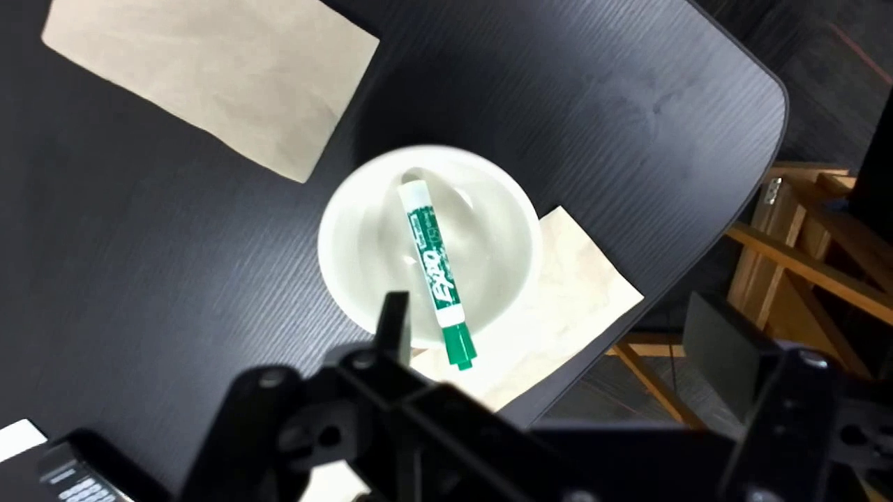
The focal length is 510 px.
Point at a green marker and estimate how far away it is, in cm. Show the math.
Pixel: (432, 258)
Opposite edges: (410, 180), (466, 370)
Size in pixels = √((466 - 410)² + (370 - 180)²) = 198 px
Actual size ≈ 12.4 cm
Distance = focal length × actual size / size in pixels = 510 × 12.4 / 198 = 31.9 cm
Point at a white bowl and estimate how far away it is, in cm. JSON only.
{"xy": [503, 279], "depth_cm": 33.8}
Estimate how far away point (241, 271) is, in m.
0.364
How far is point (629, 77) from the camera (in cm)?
31.1
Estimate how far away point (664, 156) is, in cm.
33.4
